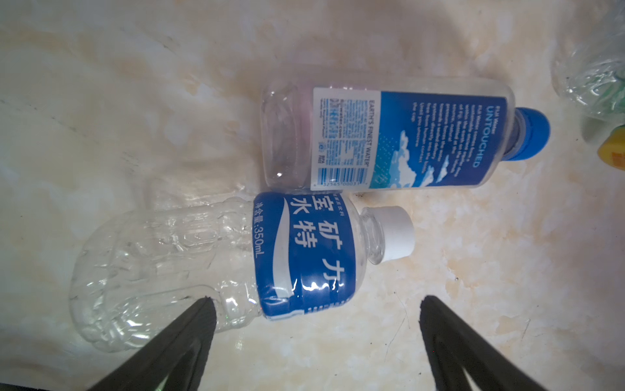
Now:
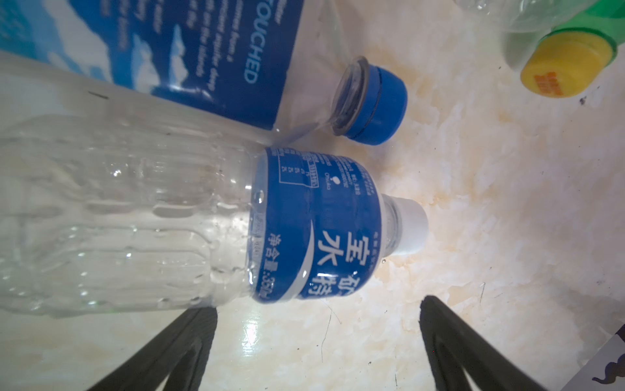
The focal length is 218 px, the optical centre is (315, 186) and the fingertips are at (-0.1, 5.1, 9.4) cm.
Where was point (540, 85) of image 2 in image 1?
[615, 160]
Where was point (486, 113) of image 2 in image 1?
[560, 172]
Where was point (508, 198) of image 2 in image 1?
[563, 245]
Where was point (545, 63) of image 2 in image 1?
[621, 145]
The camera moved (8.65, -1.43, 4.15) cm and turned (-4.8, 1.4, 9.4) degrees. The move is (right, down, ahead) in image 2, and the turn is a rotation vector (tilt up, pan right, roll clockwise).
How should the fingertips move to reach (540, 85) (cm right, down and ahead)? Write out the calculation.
In image 1: (615, 160)
Lens distortion: small
Without the rotation = (615, 160) rotated by (4.8, -1.4, -9.4) degrees = (597, 94)
Parallax in x = 597 − 540 = 57 px
Pixels from centre = 597 − 315 = 282 px
Depth = (focal length × move right − pixels from centre × move ahead) / parallax = (218 × 8.65 − 282 × 4.15) / 57 = (1885.7 − 1170.3) / 57 = 715.4 / 57 = 12.6 cm
Right of the camera ≈ 13.0 cm
Down from the camera ≈ -5.4 cm
From the fingertips = (right, down, depth) − fingertips = (13.0, -5.4, 12.6) − (-0.1, 5.1, 9.4) = (13.1, -10.5, 3.2) cm
If I closed now, would that point be between the fingertips? no
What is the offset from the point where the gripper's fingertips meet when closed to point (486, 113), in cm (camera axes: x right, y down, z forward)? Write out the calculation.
In image 1: (560, 172)
Lens distortion: small
Without the rotation = (560, 172) rotated by (4.8, -1.4, -9.4) degrees = (545, 115)
Parallax in x = 545 − 486 = 59 px
Pixels from centre = 545 − 315 = 230 px
Depth = (focal length × move right − pixels from centre × move ahead) / parallax = (218 × 8.65 − 230 × 4.15) / 59 = (1885.7 − 954.5) / 59 = 931.2 / 59 = 15.8 cm
Right of the camera ≈ 12.4 cm
Down from the camera ≈ -4.9 cm
From the fingertips = (right, down, depth) − fingertips = (12.4, -4.9, 15.8) − (-0.1, 5.1, 9.4) = (12.5, -10.0, 6.4) cm
If I closed now, would that point be between the fingertips? no
